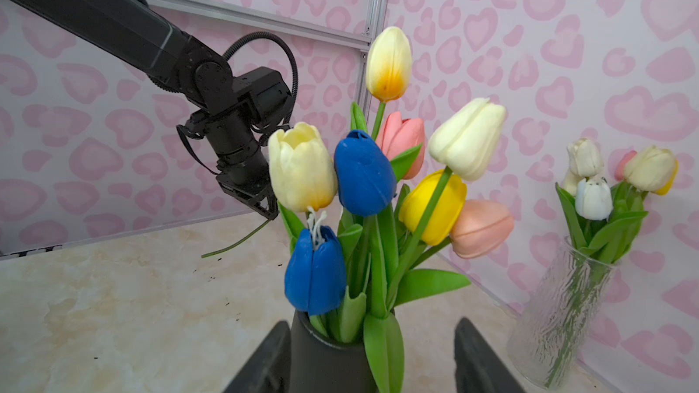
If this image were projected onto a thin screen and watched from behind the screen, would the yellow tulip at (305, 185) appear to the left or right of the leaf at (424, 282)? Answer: right
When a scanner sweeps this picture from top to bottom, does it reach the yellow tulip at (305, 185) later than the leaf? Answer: no
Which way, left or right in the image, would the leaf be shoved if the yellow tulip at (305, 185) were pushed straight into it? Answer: right
